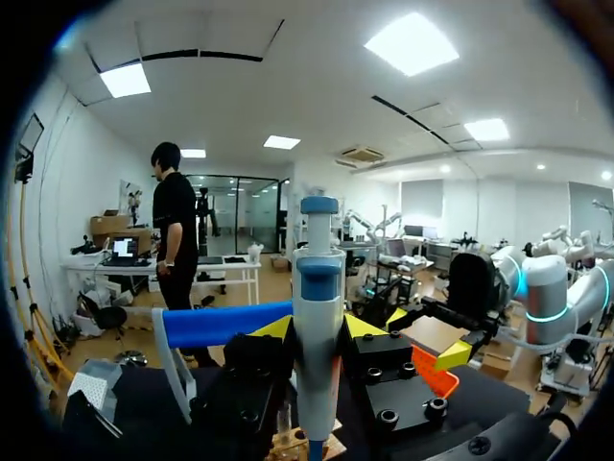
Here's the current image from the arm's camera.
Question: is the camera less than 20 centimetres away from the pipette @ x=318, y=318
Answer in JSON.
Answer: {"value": true}

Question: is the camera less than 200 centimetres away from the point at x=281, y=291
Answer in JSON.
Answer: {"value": false}

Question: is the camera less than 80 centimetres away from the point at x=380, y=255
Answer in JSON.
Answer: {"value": false}

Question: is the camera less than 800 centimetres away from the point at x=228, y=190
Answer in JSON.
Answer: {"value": true}

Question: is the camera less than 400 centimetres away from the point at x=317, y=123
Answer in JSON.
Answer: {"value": true}

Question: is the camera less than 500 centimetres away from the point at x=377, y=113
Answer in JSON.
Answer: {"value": true}

